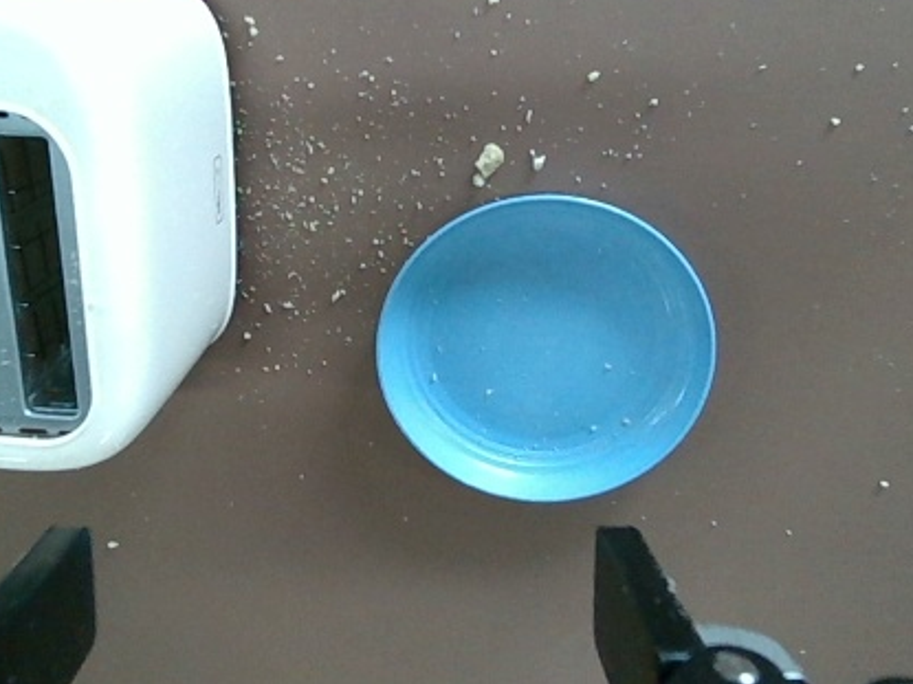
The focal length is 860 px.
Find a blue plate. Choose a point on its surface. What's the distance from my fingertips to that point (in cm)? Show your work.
Where the fingertips would meet: at (347, 544), depth ≈ 16.4 cm
Blue plate: at (548, 333), depth ≈ 51.4 cm
Forward = object depth − fingertip depth = 51.4 − 16.4 = 35.0 cm
Right of the fingertips ≈ 9.9 cm
Down from the fingertips ≈ 0.5 cm
Distance = √(forward² + right² + down²) = √(35.0² + 9.9² + 0.5²) = 36.4 cm
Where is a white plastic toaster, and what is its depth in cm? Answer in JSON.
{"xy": [34, 119], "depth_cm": 33.7}
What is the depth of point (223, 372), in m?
0.547
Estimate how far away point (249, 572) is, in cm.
59.0
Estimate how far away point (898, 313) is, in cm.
49.7
